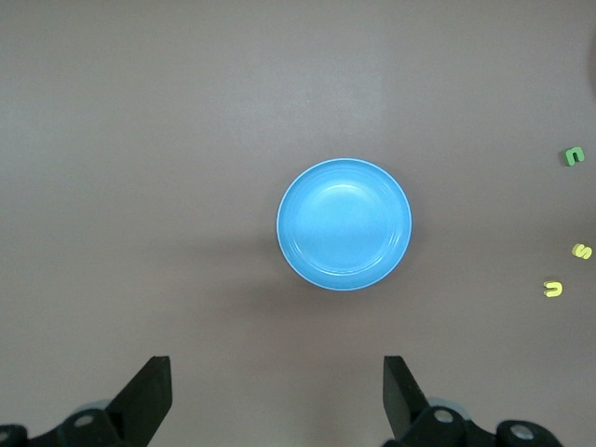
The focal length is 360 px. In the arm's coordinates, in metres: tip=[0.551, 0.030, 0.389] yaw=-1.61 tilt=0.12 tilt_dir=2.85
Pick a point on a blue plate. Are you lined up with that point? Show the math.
Blue plate: at (345, 214)
Where the gripper would land: (302, 216)
Offset right in the picture ≈ 0.065 m
Offset up in the picture ≈ 0.001 m
Picture right, in the arm's axes = (cos(yaw), sin(yaw)) = (cos(-1.61), sin(-1.61)) = (-0.039, -0.999)
Picture up, in the arm's axes = (-sin(yaw), cos(yaw)) = (0.999, -0.039)
Move = offset right · picture right + offset up · picture up = 0.065 · (-0.039, -0.999) + 0.001 · (0.999, -0.039) = (-0.002, -0.065) m
Goal = tip + move = (0.551, 0.030) + (-0.002, -0.065) = (0.549, -0.035) m
Length of the move = √((-0.002)² + (-0.065)²) = 0.065 m
Lined up (within 0.02 m)? 0.065 ≥ 0.02, so no
